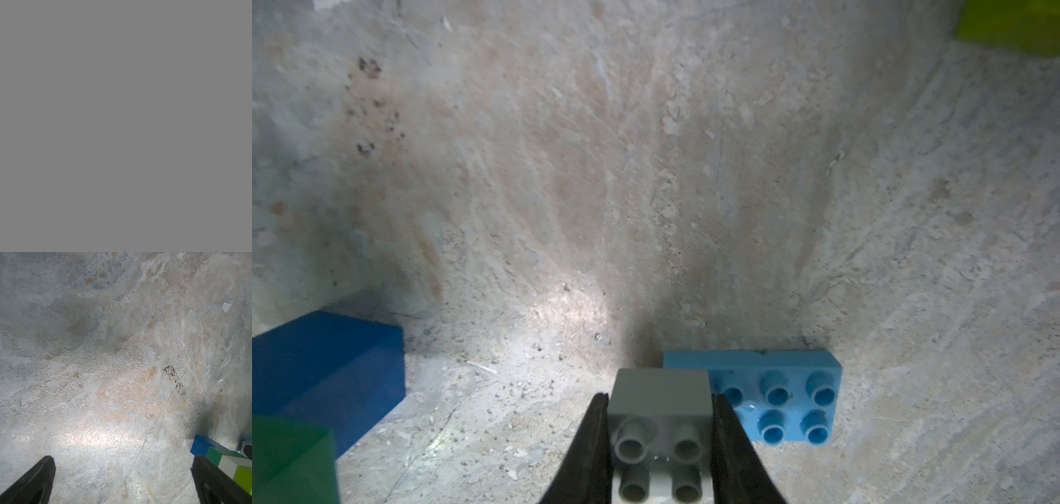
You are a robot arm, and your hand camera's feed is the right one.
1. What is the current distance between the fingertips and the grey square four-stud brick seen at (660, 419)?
about 1.5 centimetres
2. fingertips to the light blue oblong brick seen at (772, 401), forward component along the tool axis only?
about 0.6 centimetres
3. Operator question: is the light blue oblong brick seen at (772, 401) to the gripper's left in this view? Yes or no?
no
